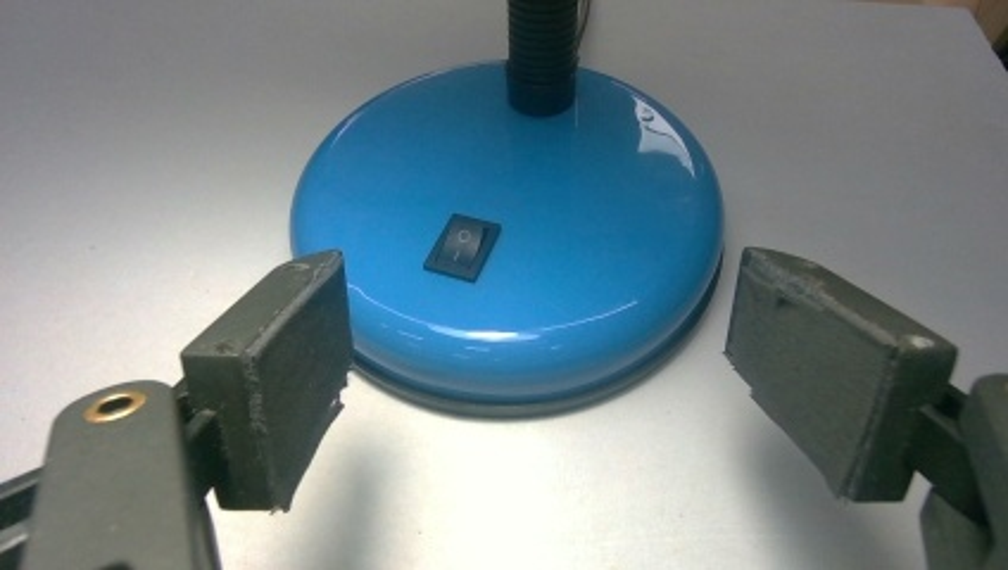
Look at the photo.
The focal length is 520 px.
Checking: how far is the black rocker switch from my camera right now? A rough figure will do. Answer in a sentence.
The camera is separated from the black rocker switch by 6 inches.
